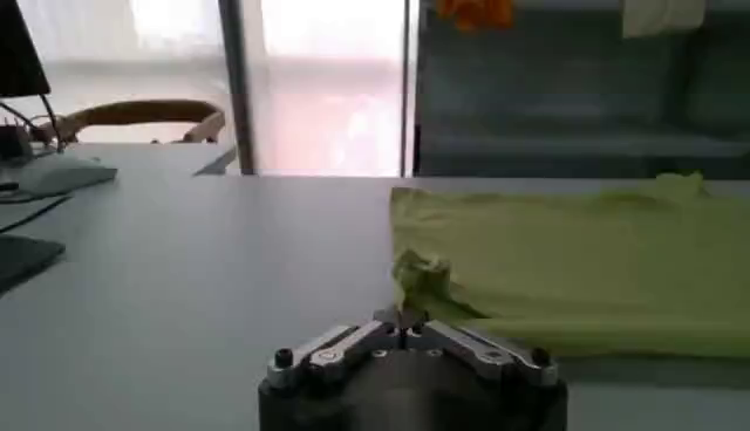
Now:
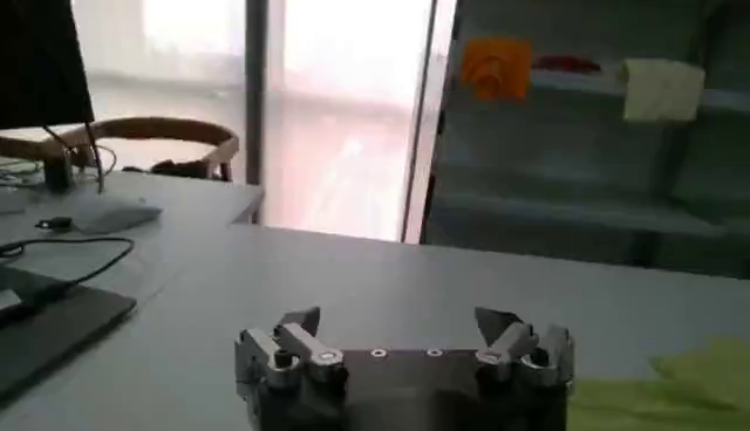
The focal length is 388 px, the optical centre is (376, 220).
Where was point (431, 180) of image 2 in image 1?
[417, 130]
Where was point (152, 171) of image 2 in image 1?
hidden
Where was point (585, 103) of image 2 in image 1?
[582, 31]
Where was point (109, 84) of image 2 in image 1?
[90, 75]
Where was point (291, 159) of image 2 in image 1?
[282, 131]
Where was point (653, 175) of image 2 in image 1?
[662, 101]
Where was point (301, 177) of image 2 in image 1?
[294, 148]
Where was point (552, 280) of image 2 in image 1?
[540, 195]
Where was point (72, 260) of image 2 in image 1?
[9, 217]
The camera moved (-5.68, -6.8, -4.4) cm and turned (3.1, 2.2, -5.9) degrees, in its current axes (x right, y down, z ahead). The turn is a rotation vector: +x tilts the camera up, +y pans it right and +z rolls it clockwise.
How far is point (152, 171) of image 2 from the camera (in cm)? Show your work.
Same point in image 1: hidden, so can't triangulate
Estimated depth ≈ 133.3 cm
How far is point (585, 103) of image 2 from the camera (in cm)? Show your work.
Same point in image 1: (582, 31)
Lens distortion: small
Without the rotation = (582, 31) rotated by (-3.1, -2.2, 5.9) degrees = (575, 80)
Shift in y = 80 − 103 = -23 px
Pixels from centre = 80 − 220 = -140 px
Depth = (focal length × move down − pixels from centre × move ahead) ÷ shift = (388 × (-6.8) − (-140) × (-4.4)) ÷ (-23) = (-2638.4 − 616) ÷ (-23) = -3254.4 ÷ (-23) = 141.5 cm
